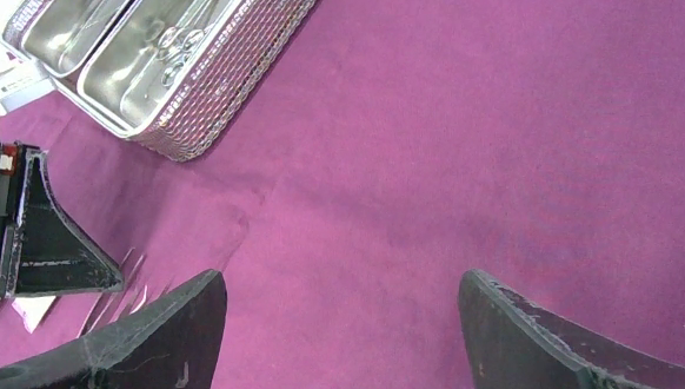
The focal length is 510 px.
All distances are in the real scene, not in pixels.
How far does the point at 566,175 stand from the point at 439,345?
0.395ft

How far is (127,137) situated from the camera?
0.39 metres

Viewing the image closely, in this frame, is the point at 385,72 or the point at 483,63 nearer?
the point at 483,63

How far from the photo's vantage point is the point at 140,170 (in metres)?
0.47

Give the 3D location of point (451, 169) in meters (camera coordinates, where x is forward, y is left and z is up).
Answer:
(0.323, -0.069, 0.016)

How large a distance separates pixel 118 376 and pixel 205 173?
0.36m

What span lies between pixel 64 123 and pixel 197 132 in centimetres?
24.5

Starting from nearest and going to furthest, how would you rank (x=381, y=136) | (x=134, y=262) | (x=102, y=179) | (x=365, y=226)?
1. (x=365, y=226)
2. (x=381, y=136)
3. (x=134, y=262)
4. (x=102, y=179)

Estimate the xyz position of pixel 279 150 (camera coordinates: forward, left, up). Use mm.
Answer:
(399, 49, 34)

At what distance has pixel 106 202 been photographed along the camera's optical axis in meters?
0.47

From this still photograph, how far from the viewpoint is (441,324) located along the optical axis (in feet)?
0.94

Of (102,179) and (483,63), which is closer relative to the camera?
(483,63)

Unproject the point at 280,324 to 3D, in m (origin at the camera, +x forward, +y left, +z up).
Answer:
(0.332, 0.041, -0.086)

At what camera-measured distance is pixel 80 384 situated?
69mm

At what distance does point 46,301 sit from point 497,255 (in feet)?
1.27

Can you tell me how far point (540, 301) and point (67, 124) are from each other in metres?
0.52

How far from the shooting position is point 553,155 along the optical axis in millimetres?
297

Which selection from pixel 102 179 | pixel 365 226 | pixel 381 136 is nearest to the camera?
pixel 365 226

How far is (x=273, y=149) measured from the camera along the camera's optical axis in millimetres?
402

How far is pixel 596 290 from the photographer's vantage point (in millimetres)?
256

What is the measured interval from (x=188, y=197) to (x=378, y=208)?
174 millimetres

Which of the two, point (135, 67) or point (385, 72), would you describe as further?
point (135, 67)

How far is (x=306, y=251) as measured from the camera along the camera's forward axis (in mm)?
346
